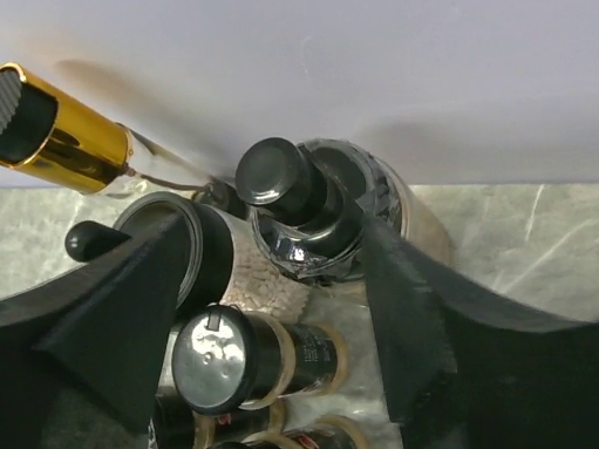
Can I get the width of the jar located at (236, 359)?
1: 4 centimetres 2: 2 centimetres
1
From where this photo was taken, how far away is the jar located at (236, 359)?
1: 17 centimetres 2: 7 centimetres 3: 11 centimetres
1
